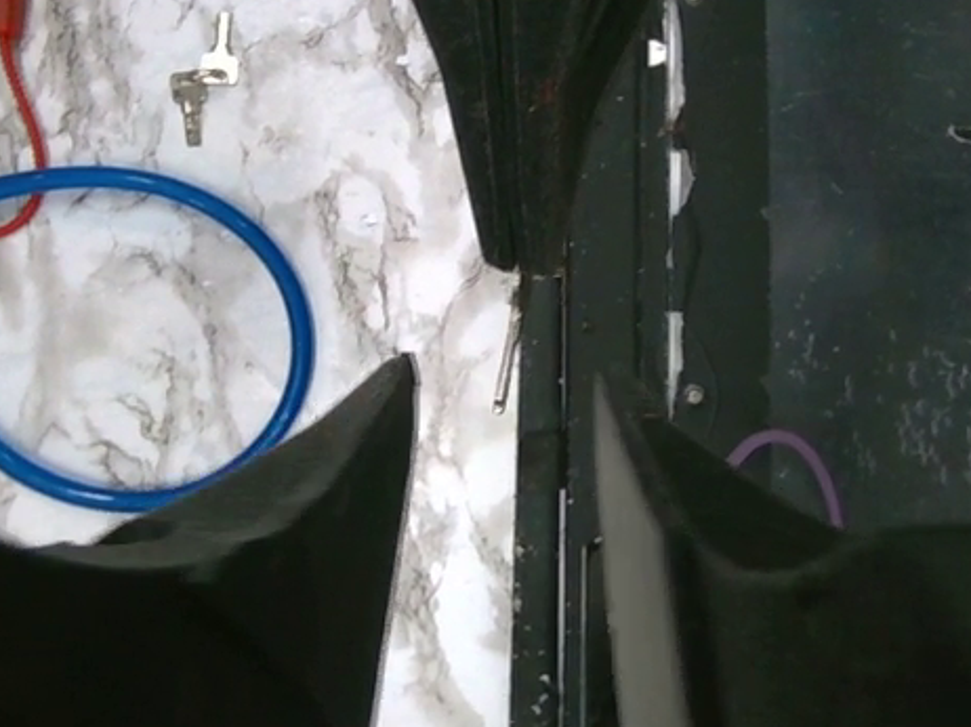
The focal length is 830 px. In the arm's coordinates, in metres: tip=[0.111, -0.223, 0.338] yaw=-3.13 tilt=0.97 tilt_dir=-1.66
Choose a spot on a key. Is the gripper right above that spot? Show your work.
Key: pixel (221, 59)
Spot straight below the gripper: (452, 366)
Offset right in the image ≈ -0.130 m
Offset up in the image ≈ 0.171 m
Image right, in the arm's axes = (cos(yaw), sin(yaw)) = (cos(-3.13), sin(-3.13)) = (-1.000, -0.012)
Image up, in the arm's axes = (-sin(yaw), cos(yaw)) = (0.012, -1.000)
Move = offset right · image right + offset up · image up = -0.130 · (-1.000, -0.012) + 0.171 · (0.012, -1.000) = (0.132, -0.169) m
Goal = tip + move = (0.111, -0.223) + (0.132, -0.169) = (0.243, -0.392) m
Distance to move = √(0.132² + (-0.169)²) = 0.214 m
Lined up (within 0.02 m)? 0.214 ≥ 0.02, so no
